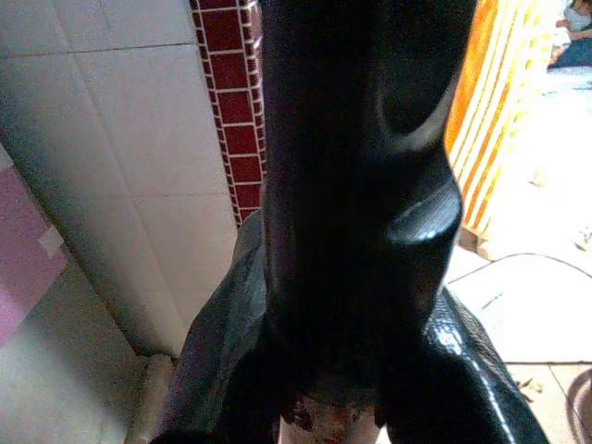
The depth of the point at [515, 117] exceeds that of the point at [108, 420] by 0.35 m.
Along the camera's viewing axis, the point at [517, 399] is 0.06 m out.
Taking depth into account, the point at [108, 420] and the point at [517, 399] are 0.84 m apart.
